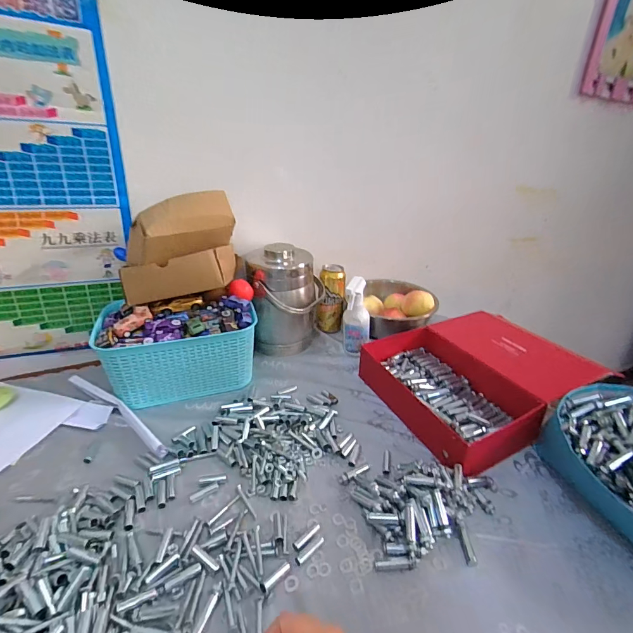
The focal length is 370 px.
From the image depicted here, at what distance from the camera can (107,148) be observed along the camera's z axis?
685mm

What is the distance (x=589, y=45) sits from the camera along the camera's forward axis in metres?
0.965

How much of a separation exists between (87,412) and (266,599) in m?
0.458

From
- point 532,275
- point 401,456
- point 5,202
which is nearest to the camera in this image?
point 401,456

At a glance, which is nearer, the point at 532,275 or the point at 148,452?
the point at 148,452

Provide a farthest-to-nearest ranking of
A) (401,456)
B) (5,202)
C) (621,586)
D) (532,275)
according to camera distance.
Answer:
(532,275)
(5,202)
(401,456)
(621,586)

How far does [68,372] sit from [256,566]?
555 millimetres

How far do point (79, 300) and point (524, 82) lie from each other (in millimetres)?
1414

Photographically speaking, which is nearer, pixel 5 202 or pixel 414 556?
pixel 414 556

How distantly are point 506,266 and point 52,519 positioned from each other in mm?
1471

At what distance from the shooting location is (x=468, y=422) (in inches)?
24.65

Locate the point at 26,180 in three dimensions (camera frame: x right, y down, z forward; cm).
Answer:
(-50.4, -24.1, 66.8)

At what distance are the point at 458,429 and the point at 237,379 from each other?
418 millimetres

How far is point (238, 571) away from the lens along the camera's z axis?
45.5cm

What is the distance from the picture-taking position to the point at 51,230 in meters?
0.710

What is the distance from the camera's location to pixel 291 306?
2.726 ft

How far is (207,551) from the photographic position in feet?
1.547

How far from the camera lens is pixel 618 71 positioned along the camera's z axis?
103.1cm

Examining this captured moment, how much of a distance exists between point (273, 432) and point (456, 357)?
403 millimetres

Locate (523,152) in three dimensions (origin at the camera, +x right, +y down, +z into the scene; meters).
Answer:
(0.735, -0.583, 1.227)

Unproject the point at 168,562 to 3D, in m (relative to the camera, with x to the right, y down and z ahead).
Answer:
(-0.172, 0.288, 0.465)

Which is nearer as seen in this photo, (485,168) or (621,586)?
(621,586)

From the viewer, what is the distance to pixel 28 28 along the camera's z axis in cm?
58.0
